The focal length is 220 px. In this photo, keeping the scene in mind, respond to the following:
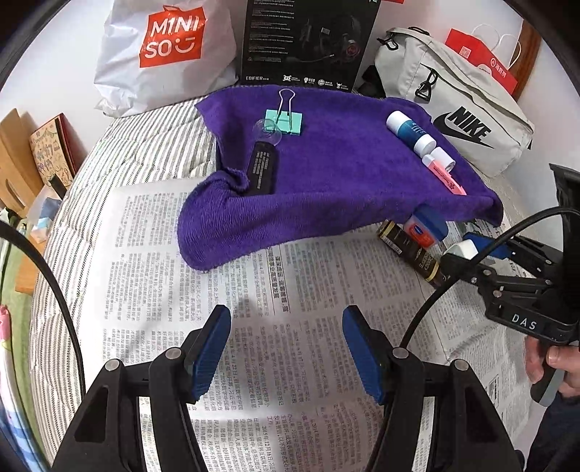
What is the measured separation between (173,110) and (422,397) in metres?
0.39

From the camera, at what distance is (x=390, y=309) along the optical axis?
0.15 metres

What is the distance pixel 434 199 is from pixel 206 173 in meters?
0.21

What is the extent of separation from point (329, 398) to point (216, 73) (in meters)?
0.41

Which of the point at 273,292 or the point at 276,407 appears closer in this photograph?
the point at 276,407

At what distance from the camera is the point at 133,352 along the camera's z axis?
0.357ft

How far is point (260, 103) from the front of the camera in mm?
234

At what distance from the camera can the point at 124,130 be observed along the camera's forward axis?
22.1 cm

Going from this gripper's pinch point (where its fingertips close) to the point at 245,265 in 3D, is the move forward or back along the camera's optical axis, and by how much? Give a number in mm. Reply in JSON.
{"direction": "forward", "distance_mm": 21}

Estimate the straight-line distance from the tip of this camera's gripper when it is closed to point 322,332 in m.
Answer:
0.03

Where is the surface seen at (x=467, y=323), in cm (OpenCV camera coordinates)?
(16.4, 6.5, 14.5)

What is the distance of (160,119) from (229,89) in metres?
0.11

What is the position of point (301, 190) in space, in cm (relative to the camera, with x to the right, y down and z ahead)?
(1.2, -5.3, 18.6)

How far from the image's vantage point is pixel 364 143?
0.787 feet

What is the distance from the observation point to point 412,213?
0.550ft

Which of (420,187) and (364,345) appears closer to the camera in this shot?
(364,345)

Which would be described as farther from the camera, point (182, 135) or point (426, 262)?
point (182, 135)

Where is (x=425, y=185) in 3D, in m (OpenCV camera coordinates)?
(0.167, -0.081, 0.222)

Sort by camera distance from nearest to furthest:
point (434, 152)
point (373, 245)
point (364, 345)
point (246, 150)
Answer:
1. point (364, 345)
2. point (373, 245)
3. point (246, 150)
4. point (434, 152)

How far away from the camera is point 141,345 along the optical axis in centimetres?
11.3

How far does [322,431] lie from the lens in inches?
3.93

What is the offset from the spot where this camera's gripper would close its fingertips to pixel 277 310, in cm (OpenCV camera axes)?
(-0.6, 0.3, 0.9)

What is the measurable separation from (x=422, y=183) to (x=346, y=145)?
4.08 inches

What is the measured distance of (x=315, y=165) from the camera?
0.20 meters

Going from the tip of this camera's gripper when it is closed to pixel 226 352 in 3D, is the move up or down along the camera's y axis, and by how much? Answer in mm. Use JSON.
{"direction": "down", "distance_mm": 26}

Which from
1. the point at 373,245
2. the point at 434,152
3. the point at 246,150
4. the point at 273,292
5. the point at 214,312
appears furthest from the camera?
the point at 434,152

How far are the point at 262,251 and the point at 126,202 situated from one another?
13.6 centimetres
